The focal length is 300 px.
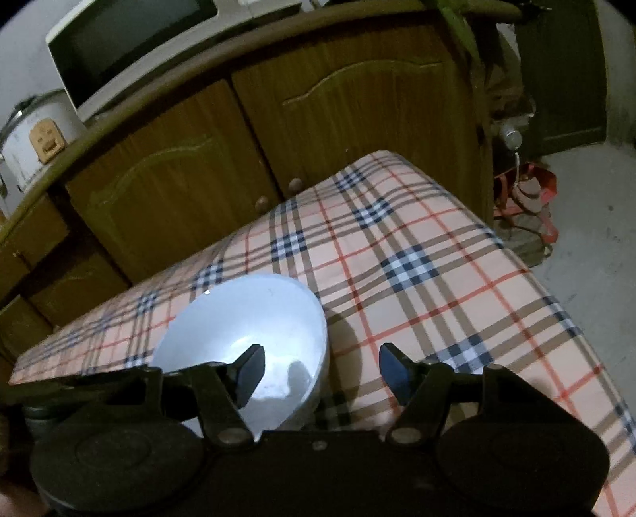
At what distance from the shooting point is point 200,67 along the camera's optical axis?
12.46 inches

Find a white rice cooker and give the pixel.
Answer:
(36, 139)

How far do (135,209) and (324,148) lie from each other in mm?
345

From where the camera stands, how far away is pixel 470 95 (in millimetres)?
386

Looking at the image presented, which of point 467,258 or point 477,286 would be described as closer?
point 477,286

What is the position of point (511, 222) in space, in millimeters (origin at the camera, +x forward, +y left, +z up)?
(696, -542, 157)

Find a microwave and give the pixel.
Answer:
(131, 44)

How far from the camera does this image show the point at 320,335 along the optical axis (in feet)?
0.510

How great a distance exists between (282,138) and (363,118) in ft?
0.428

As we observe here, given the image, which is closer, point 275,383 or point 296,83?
point 275,383

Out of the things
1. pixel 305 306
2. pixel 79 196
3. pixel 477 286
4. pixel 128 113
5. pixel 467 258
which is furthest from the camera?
pixel 79 196

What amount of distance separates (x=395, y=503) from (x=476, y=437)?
0.079 feet

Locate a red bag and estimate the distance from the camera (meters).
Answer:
[533, 199], 0.677 meters

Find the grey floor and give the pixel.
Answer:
(596, 239)

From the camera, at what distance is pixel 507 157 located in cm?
53.4

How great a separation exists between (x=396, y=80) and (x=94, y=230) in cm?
60.3

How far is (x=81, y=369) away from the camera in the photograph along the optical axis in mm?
301

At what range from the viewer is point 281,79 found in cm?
35.5

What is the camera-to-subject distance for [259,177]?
450 mm

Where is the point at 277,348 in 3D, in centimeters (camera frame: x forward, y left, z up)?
(19.0, 2.7, -4.6)

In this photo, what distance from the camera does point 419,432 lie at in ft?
0.179
